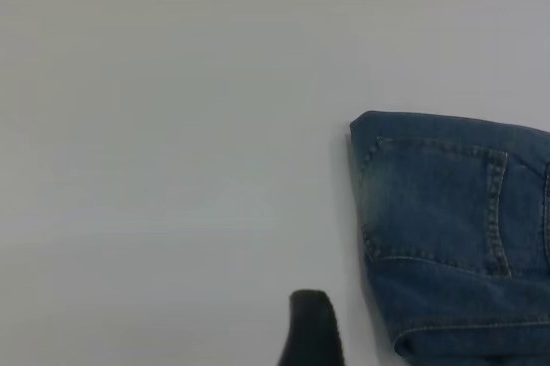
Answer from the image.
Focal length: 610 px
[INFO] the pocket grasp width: 11.3cm
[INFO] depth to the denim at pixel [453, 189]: 51.9cm
